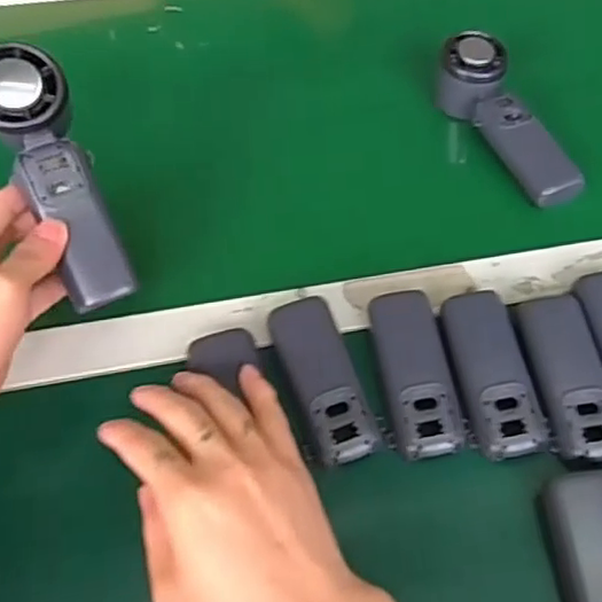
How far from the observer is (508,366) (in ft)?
1.386

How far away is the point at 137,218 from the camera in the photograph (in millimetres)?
687

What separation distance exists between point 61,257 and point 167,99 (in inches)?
10.72

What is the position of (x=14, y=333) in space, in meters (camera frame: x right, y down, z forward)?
(-0.149, 0.015, 0.402)

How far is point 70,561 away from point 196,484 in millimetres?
179

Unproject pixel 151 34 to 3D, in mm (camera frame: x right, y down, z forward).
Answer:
(-135, -249, 659)

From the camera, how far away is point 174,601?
0.343 meters

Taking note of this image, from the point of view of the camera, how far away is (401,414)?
41.3cm

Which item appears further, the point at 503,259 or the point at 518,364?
the point at 503,259

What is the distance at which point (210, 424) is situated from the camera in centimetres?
37.2

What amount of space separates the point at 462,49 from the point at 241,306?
27.3cm

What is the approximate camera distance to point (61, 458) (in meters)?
0.475

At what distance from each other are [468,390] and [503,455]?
4.2 centimetres

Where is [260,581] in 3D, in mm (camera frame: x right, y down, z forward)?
(-15, 121, 323)

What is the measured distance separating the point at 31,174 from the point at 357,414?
0.243 metres

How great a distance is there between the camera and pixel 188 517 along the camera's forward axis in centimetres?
33.5

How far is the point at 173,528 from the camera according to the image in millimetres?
340

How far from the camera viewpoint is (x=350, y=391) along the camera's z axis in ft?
1.387

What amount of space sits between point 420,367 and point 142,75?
40.6 cm
